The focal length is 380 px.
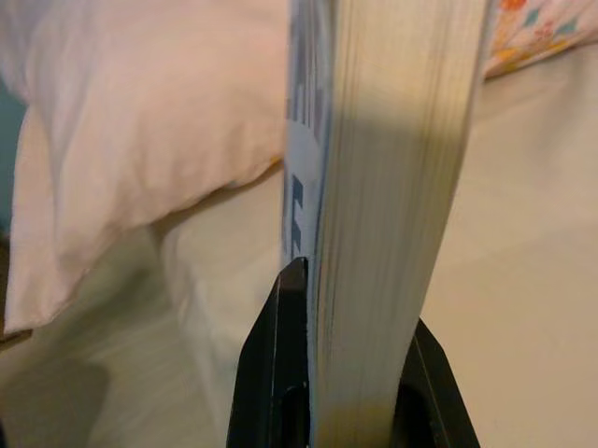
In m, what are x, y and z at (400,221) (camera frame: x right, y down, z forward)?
(0.015, 0.000, 0.059)

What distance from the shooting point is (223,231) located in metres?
0.285

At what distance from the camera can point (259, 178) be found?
0.303 metres

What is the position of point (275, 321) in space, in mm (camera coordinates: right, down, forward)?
(-5, 20, 76)

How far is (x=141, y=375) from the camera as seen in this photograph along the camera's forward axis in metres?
0.789

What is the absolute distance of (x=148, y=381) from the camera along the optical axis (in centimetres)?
78.4

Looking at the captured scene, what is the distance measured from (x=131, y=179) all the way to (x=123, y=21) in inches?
4.55

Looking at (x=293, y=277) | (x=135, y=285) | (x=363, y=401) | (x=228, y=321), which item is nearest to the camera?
(x=363, y=401)

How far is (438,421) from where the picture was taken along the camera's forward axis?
0.063 meters

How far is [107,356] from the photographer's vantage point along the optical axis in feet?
2.640

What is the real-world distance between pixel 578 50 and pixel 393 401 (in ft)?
1.618

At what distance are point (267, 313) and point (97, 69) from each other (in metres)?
0.248

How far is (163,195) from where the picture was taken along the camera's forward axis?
10.27 inches

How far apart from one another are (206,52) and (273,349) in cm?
24.4

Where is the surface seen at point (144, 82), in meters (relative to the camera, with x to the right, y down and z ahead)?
(-0.102, -0.091, 0.251)

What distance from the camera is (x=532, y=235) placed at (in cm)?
26.7

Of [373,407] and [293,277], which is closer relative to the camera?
[373,407]

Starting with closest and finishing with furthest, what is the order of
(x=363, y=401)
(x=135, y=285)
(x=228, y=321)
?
(x=363, y=401)
(x=228, y=321)
(x=135, y=285)

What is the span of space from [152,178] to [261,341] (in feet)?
0.683

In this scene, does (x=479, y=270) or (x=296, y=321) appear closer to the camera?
(x=296, y=321)

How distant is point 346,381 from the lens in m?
0.061

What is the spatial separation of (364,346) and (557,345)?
0.226 metres
